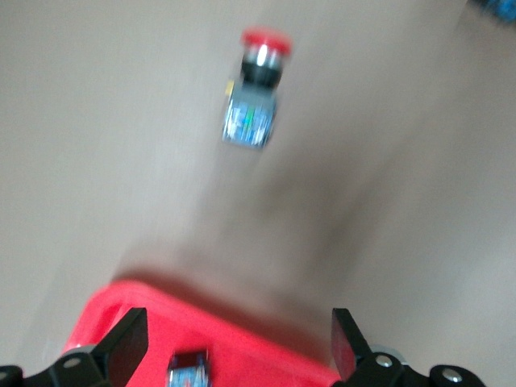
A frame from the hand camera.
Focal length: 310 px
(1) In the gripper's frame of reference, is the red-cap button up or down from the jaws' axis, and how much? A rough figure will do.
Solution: Up by 17 centimeters.
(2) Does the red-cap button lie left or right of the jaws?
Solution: Right.
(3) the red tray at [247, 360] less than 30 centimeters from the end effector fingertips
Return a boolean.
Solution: True
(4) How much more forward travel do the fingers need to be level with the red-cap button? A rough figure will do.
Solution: Roughly 8 centimeters.
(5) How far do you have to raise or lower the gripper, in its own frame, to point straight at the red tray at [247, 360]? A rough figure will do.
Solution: Down by 10 centimeters.
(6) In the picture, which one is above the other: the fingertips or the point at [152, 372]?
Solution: The fingertips.
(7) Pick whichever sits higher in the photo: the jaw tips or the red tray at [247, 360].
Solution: The jaw tips.
